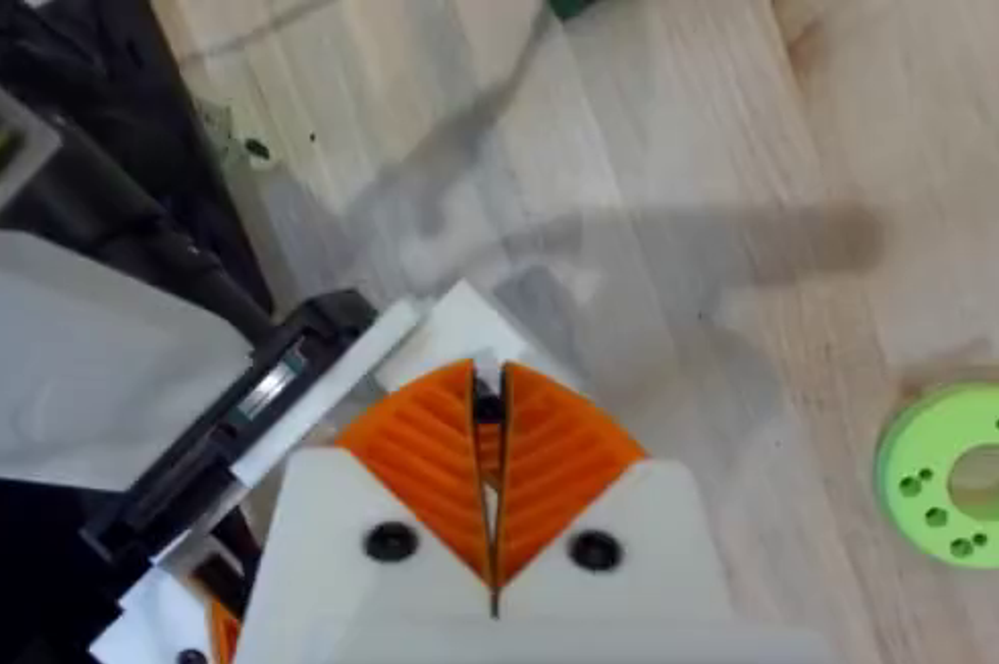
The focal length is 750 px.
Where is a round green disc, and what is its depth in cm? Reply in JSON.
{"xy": [991, 530], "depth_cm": 34.7}
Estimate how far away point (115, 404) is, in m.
0.18
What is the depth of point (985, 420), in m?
0.34
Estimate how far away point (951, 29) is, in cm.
33.5
